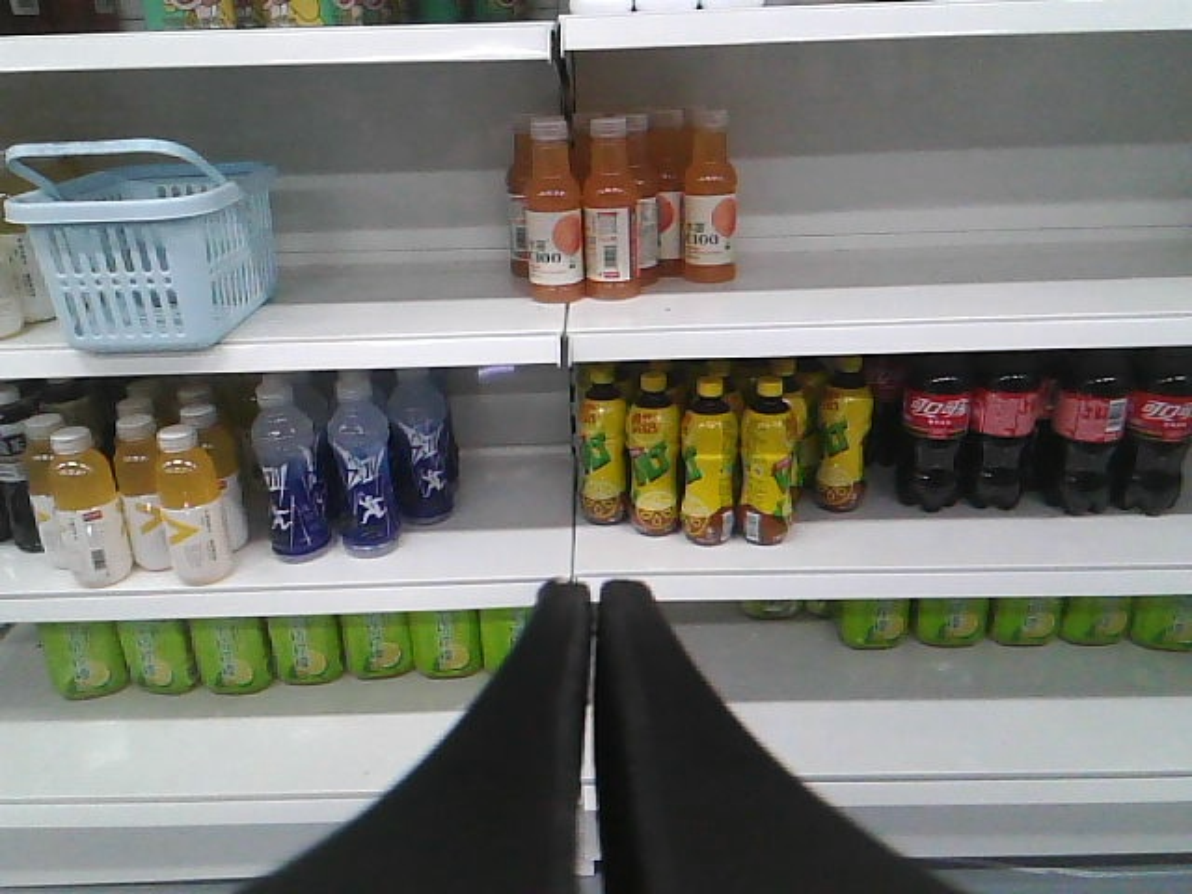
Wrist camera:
Measured in 3D, the distance from the handle at (x=94, y=148) to the yellow label at (x=768, y=446) is 75.0 cm.
The breadth of the yellow label at (x=768, y=446) is about 5.6 cm.
In the comparison between the handle at (x=94, y=148) and the yellow label at (x=768, y=446), the closer to the camera is the handle.
From the lens, the basket at (x=155, y=252) is about 88.4 cm away.
